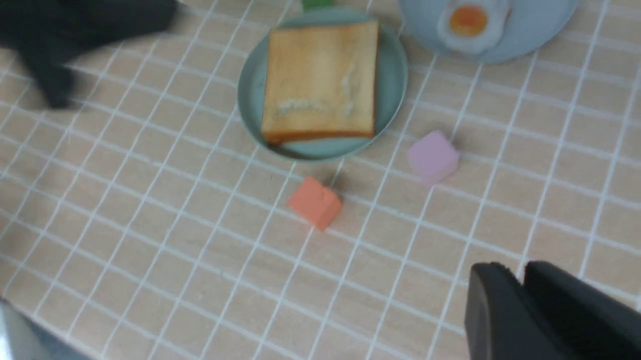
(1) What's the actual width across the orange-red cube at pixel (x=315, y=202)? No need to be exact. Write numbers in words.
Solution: Five centimetres.
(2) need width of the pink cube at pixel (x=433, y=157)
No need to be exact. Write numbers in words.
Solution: Five centimetres.
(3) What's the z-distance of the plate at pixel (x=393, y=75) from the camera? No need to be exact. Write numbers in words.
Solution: Fifty centimetres.
